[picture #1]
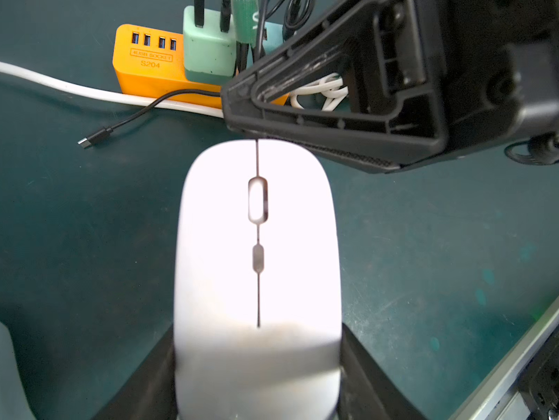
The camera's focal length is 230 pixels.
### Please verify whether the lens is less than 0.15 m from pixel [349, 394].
Yes

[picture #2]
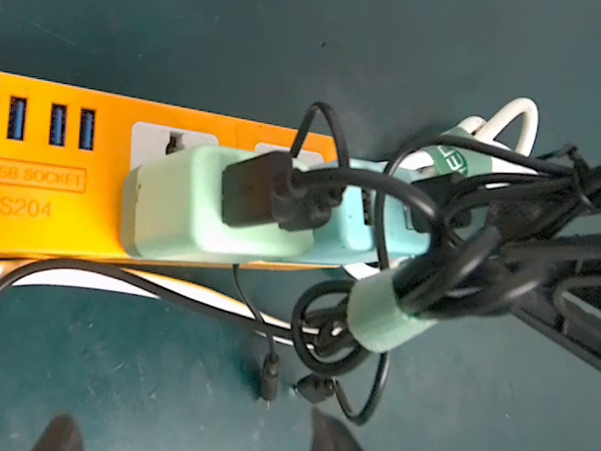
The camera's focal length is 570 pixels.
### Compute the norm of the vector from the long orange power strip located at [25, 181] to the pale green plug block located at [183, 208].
0.049 m

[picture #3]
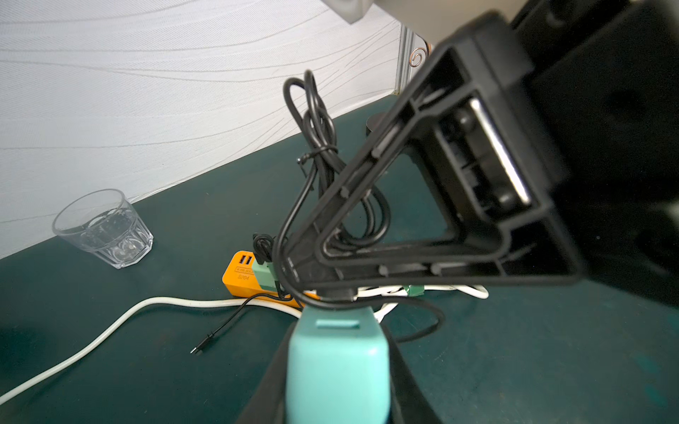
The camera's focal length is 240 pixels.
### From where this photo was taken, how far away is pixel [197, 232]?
0.406 m

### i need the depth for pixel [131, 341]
0.293 m

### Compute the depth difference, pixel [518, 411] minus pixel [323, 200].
0.143 m

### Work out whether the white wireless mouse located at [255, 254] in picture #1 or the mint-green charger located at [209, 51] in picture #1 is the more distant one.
The mint-green charger

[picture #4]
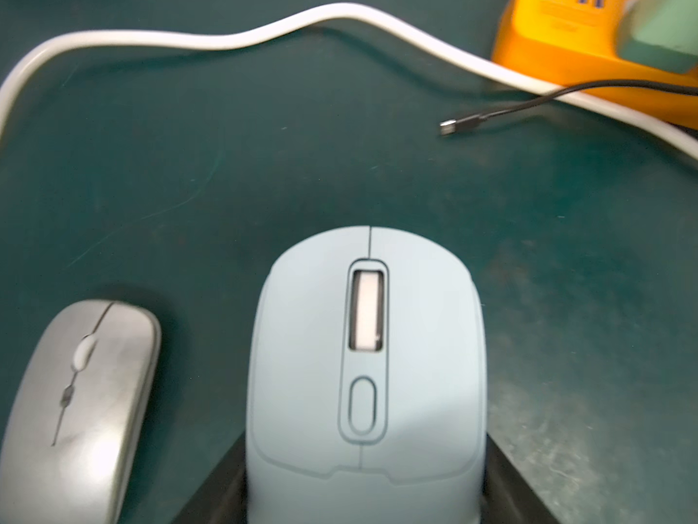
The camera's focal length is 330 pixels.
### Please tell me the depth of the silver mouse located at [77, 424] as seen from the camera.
0.153 m

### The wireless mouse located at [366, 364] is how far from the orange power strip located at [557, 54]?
0.208 m

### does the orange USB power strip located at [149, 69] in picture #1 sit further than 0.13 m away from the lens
Yes

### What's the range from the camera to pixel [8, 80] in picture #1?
0.167 m

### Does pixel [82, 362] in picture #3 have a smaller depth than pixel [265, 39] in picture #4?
No

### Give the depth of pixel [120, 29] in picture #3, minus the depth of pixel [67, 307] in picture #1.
0.176 m

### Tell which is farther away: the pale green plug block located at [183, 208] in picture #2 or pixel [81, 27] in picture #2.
Pixel [81, 27] in picture #2

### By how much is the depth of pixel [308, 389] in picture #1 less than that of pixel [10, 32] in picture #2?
0.096 m

